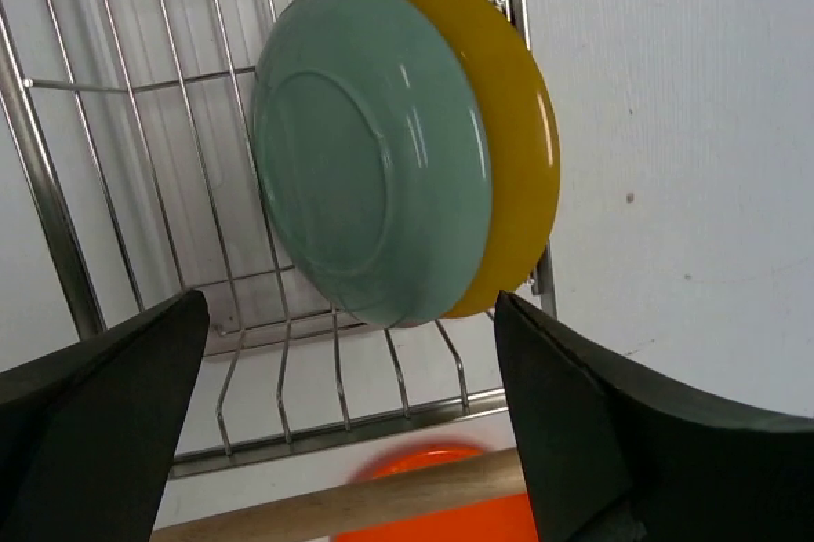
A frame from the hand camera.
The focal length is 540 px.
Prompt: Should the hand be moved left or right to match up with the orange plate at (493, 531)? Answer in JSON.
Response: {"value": "right"}

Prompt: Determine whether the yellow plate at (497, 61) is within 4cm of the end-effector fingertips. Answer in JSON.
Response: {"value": false}

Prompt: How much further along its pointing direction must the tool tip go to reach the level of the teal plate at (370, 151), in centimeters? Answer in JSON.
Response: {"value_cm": 7.0}

